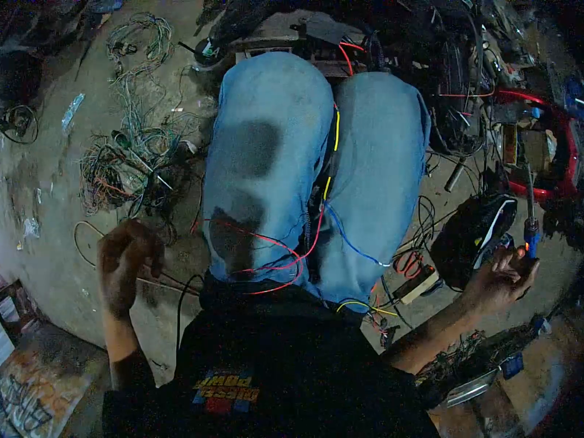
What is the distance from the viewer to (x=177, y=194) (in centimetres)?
58.7

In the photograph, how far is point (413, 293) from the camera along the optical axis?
61.3 cm

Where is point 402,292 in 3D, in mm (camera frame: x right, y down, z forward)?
(383, 249, 674)

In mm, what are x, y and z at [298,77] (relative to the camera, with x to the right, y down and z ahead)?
(8, -116, 159)

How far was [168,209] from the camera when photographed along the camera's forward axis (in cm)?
60.4

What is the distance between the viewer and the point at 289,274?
346 mm

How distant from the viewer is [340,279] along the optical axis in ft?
1.026

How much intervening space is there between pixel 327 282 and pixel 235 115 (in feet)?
0.847

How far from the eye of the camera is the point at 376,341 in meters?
0.723

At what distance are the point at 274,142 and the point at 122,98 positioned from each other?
697mm

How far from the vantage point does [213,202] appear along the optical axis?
261mm

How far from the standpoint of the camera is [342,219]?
10.08 inches

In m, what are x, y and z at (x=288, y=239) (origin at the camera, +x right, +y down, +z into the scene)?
(-0.005, 0.029, 0.315)

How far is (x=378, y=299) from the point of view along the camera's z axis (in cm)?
68.5
